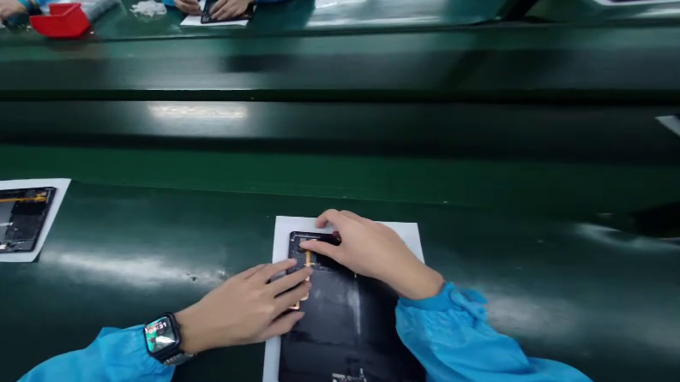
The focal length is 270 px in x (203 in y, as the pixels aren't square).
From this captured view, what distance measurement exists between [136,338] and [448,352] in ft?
0.975

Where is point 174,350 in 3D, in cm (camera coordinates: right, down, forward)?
(-15.3, 20.9, 21.4)

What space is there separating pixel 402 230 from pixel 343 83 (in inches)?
20.58

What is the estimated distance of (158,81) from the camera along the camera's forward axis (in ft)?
2.072

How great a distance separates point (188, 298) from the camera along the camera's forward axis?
30.6cm

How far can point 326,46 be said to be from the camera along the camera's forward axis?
715 mm

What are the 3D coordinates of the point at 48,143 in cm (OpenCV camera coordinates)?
(-56.4, -13.6, 37.2)

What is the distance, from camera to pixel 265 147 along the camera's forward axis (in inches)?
19.90

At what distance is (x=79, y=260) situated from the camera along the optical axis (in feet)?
0.931

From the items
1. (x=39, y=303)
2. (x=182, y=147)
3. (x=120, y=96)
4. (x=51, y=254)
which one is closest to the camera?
(x=39, y=303)

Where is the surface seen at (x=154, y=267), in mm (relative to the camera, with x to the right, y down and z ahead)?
(-254, 146, 312)

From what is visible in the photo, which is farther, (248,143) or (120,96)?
(120,96)

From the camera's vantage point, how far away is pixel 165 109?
1.590 feet

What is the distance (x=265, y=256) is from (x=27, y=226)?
0.405 metres

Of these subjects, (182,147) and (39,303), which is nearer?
(39,303)

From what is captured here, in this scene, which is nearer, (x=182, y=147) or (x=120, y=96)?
(x=182, y=147)

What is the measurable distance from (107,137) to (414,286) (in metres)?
0.596

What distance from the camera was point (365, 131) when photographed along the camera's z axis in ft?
2.027

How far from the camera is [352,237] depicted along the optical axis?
338 millimetres

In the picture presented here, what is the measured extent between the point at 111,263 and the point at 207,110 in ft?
1.416

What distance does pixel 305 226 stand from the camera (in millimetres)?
401

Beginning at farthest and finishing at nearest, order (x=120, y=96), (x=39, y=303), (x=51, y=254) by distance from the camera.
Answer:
1. (x=120, y=96)
2. (x=51, y=254)
3. (x=39, y=303)

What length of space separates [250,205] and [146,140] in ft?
0.936
